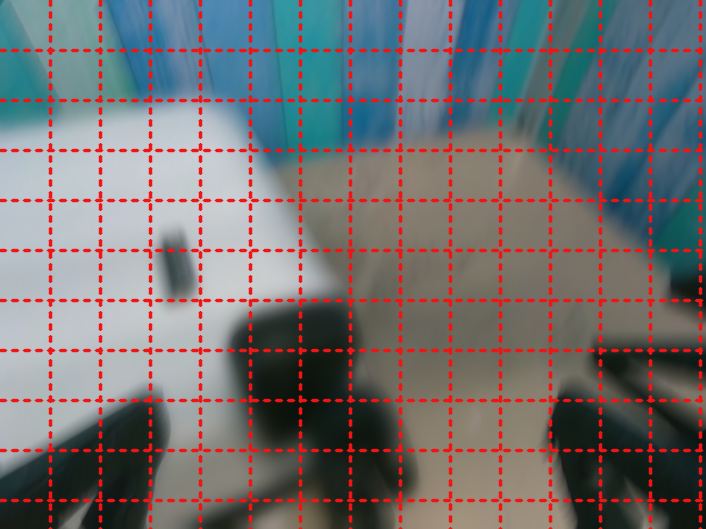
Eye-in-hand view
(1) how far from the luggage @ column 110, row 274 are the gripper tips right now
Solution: ~8.1in
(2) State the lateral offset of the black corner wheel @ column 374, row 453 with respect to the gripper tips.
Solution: Right by 0.3in
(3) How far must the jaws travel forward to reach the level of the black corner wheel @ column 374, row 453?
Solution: ~3.1in
